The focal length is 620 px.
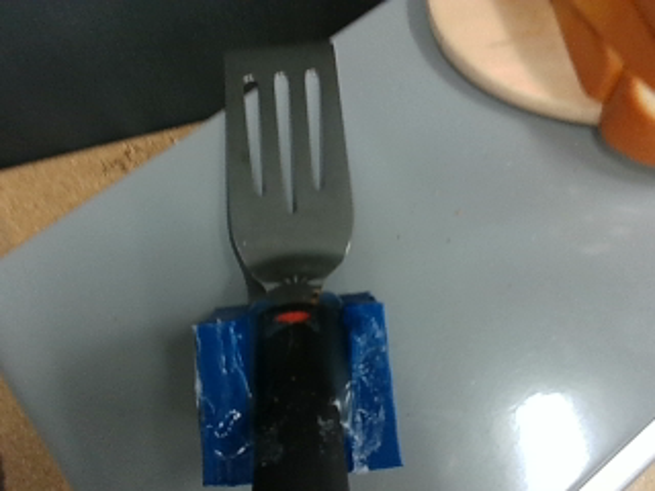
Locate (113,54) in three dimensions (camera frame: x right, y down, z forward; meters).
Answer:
(-0.149, -0.126, 0.418)

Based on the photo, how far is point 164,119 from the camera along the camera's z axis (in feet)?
1.63

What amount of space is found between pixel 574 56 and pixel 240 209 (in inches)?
5.01

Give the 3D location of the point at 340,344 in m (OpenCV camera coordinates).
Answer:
(0.001, 0.026, 0.162)

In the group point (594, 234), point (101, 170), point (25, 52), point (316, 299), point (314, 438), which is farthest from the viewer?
point (101, 170)

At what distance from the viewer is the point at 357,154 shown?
0.23 meters

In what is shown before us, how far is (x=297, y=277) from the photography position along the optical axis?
203 mm

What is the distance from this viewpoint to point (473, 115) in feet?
0.76

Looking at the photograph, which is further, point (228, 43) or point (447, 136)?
point (228, 43)

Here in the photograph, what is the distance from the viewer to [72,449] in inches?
7.75

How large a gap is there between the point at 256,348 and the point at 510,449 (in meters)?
0.09

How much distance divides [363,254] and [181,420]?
80 mm

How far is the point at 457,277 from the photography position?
0.21m

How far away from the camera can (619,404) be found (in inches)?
7.89

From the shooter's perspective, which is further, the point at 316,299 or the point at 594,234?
the point at 594,234

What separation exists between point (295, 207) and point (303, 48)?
6.8 centimetres

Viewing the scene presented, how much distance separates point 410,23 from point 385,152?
0.06 metres

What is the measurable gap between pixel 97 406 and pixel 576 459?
151 mm

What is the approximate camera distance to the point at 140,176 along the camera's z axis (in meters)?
0.22

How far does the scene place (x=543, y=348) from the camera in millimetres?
205

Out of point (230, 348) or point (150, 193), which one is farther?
point (150, 193)

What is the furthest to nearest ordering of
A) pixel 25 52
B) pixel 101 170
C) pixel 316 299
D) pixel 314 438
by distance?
pixel 101 170 → pixel 25 52 → pixel 316 299 → pixel 314 438

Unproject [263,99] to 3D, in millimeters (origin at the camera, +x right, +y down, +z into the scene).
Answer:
(-28, -54, 233)
